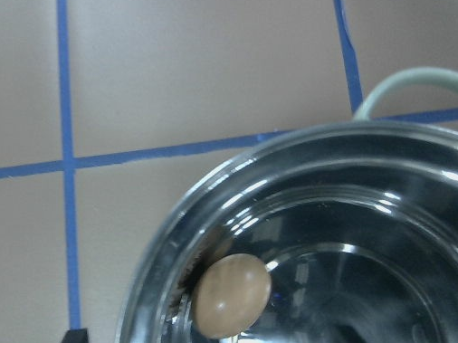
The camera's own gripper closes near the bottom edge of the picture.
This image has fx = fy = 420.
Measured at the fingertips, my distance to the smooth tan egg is 110 millimeters.
